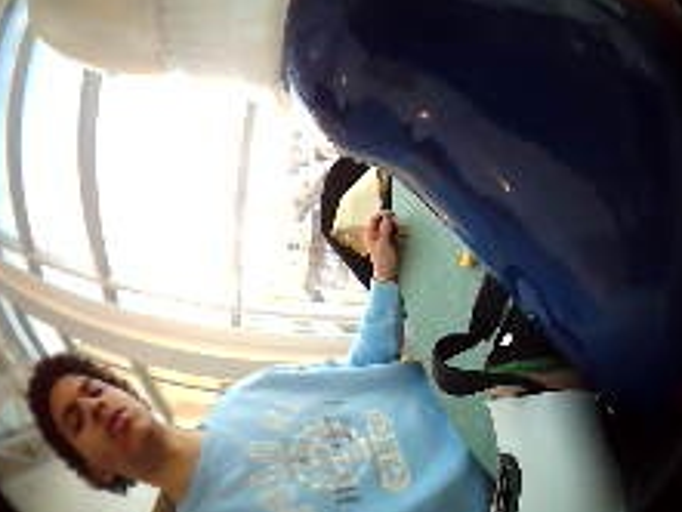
1. How far is the spot at 461,288 from where the picture was taken? Reply in plain English.
I'd say 321 mm.
2. From the camera, how far is the spot at 455,291? Reply in plain English.
Roughly 335 mm from the viewpoint.
3. Let me know the depth of the spot at 387,269. Reply in plain English.
About 489 mm.
4. Quick one: depth of the spot at 341,377? Reply in plain English.
The camera is 442 mm from the spot at 341,377.
5. Range to the spot at 152,340? Reply in plain English.
It's about 1248 mm away.
